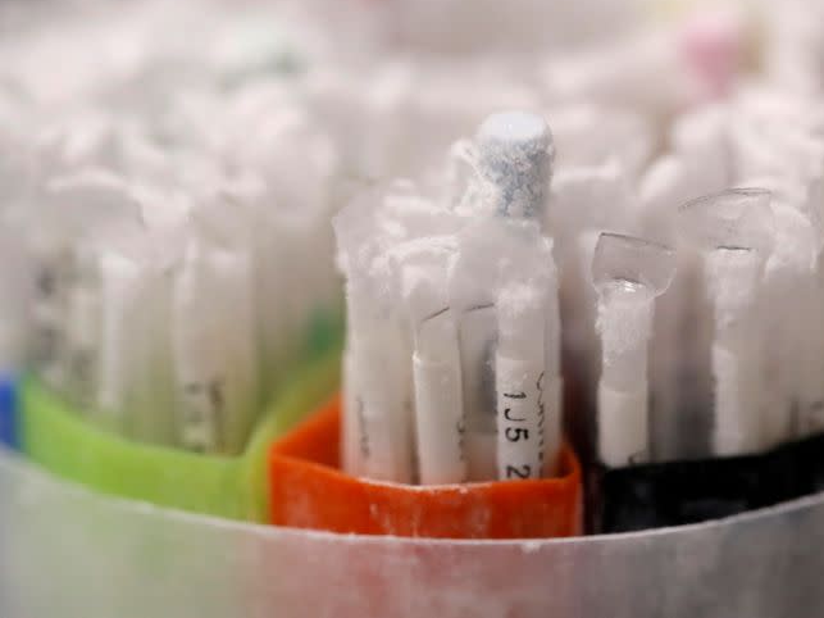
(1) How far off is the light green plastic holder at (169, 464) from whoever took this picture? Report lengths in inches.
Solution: About 3 inches.
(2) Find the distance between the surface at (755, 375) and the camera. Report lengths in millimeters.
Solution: About 84 millimeters.
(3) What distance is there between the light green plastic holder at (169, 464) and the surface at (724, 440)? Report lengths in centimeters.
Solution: About 3 centimeters.
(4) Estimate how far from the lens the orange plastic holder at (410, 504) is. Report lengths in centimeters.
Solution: About 8 centimeters.
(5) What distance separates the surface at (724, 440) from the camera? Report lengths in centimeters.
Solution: About 8 centimeters.
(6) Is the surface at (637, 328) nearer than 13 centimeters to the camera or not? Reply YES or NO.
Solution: YES.
